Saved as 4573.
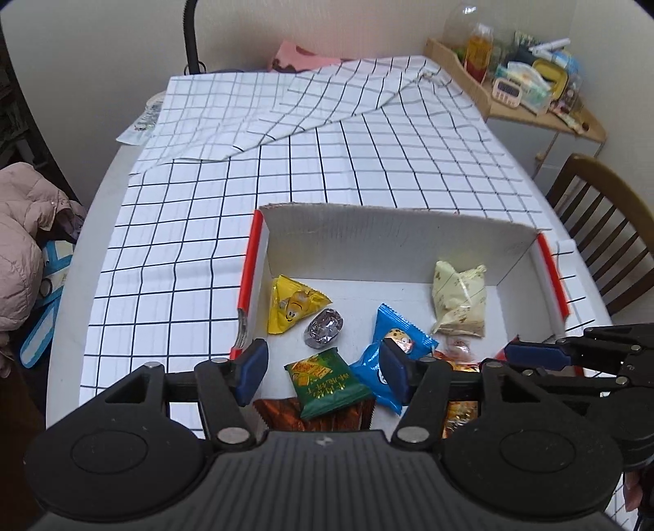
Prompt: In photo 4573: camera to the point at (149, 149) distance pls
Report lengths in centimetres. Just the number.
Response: 47.4

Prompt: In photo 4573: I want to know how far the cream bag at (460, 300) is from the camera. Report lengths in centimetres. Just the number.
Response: 28.1

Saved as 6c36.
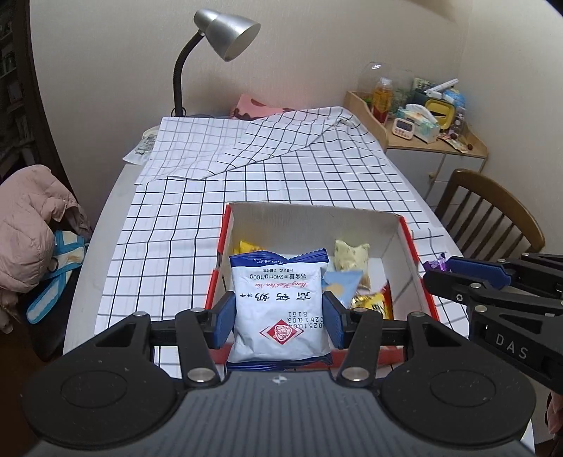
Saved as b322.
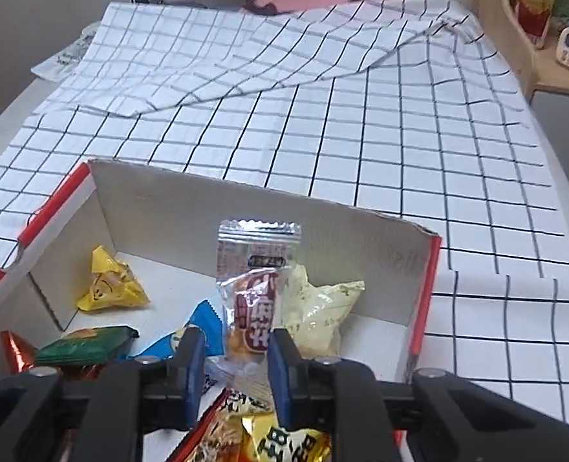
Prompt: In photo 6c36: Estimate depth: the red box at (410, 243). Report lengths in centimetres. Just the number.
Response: 36.1

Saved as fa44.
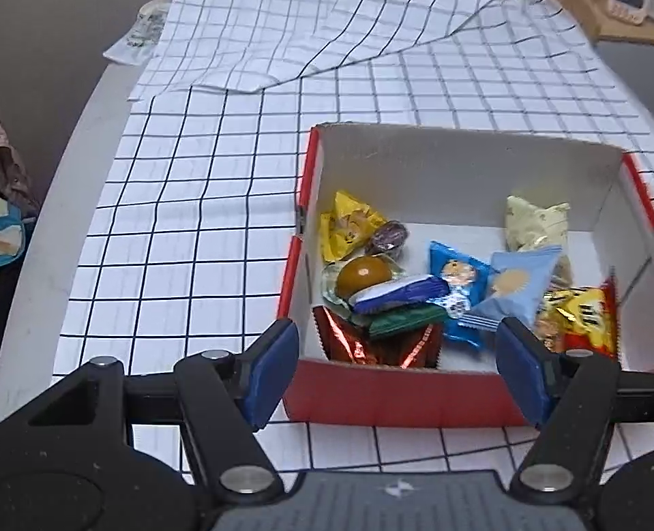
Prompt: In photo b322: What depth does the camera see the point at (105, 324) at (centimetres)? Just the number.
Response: 38.5

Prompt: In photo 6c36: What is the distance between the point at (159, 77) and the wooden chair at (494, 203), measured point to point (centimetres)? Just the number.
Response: 129.3

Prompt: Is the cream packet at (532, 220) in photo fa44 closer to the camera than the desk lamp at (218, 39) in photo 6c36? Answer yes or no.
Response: Yes

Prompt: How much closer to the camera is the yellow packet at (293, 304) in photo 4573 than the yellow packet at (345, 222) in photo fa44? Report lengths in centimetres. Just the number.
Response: 15.1

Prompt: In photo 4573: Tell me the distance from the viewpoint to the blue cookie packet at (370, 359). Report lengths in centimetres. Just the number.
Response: 26.3

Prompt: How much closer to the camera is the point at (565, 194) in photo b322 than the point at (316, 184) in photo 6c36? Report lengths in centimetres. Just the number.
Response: 13.2

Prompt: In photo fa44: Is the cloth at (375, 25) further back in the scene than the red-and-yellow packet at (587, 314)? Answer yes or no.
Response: Yes

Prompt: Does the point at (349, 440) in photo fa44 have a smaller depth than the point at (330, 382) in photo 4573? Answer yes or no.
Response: No

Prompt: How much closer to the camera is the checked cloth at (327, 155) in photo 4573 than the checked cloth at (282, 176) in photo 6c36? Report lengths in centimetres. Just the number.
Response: 17.3

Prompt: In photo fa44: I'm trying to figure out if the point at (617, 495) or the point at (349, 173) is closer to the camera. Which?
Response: point at (617, 495)

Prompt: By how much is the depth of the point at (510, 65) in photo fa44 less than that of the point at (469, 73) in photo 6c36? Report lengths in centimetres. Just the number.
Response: 14.6

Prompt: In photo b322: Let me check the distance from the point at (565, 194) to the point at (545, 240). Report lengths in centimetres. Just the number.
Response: 9.0

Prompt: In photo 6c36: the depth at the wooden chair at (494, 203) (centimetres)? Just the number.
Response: 70.9

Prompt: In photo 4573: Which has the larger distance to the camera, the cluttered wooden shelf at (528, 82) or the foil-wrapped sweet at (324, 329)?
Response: cluttered wooden shelf

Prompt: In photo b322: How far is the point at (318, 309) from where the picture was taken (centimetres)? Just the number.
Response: 33.6

